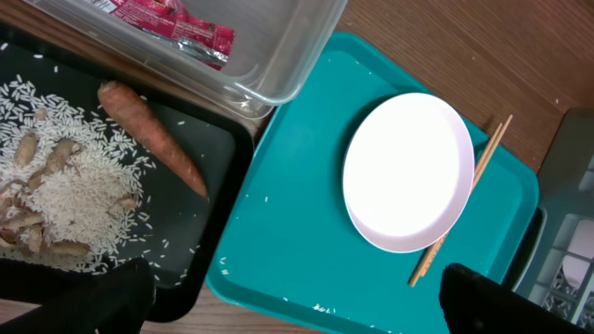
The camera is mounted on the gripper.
Along the camera's viewing axis, the point at (x=85, y=30) is 24.2 cm out.
The image puts the point at (x=466, y=207) at a depth of 40.9 cm.
Measured point to point, the point at (x=564, y=250) and the point at (x=85, y=30) are 58.7 cm apart.
The range from the camera to the point at (x=498, y=278) is 43.6 cm.
The distance from the camera to the point at (x=58, y=102) comes out to 24.3 cm.
